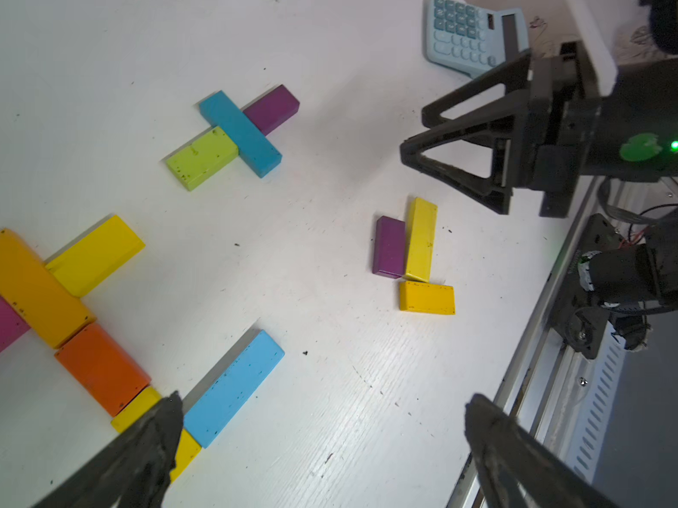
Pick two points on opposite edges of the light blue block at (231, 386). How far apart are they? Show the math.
Real size ≈ 2.7 cm
Endpoints: (220, 377), (246, 399)
Size in the image = sqrt((246 - 220)^2 + (399 - 377)^2) = 34 px
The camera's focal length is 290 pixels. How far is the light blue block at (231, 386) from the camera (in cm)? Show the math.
Depth = focal length * real size / size in the image = 290 * 2.7 / 34 = 23.0 cm
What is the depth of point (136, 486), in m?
0.077
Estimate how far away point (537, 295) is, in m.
0.367
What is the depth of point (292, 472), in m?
0.242
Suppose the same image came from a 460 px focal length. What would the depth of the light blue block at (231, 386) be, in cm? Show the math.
Depth = focal length * real size / size in the image = 460 * 2.7 / 34 = 36.5 cm
